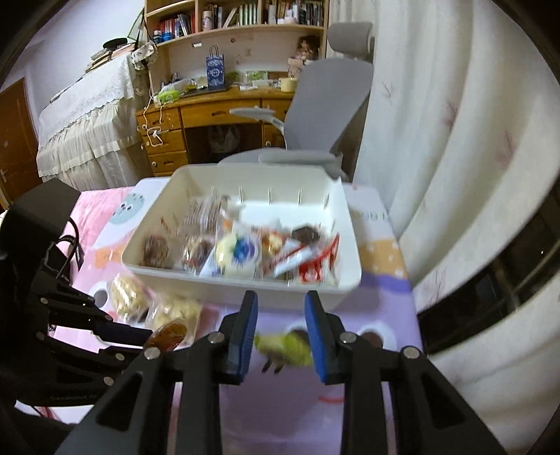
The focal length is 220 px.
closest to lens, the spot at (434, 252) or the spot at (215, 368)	the spot at (215, 368)
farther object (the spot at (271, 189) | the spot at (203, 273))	the spot at (271, 189)
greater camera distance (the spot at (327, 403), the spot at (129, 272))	the spot at (129, 272)
